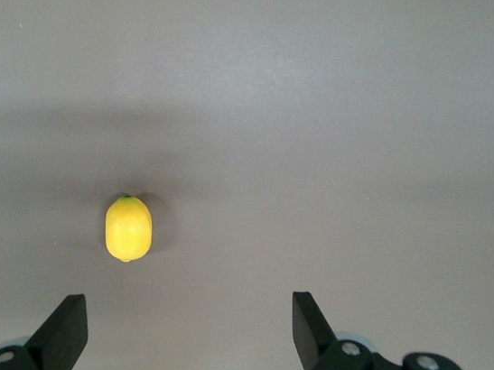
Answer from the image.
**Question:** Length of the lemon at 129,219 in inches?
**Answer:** 3.4 in

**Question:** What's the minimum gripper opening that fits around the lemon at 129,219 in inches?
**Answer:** 2.2 in

